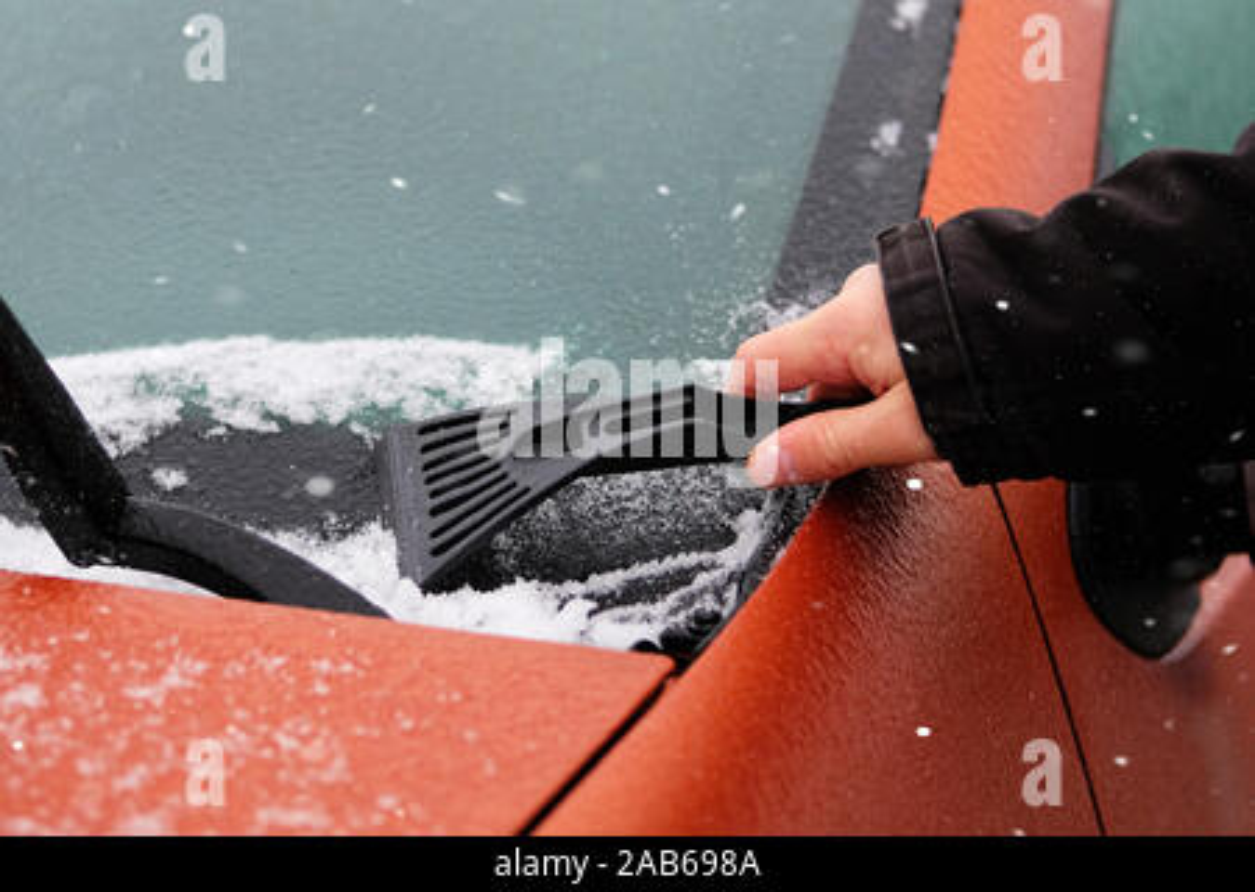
please estimate depth for the black plastic scraper
Answer in inches. Roughly is fine. Write numbers in words.
Twenty-seven inches.
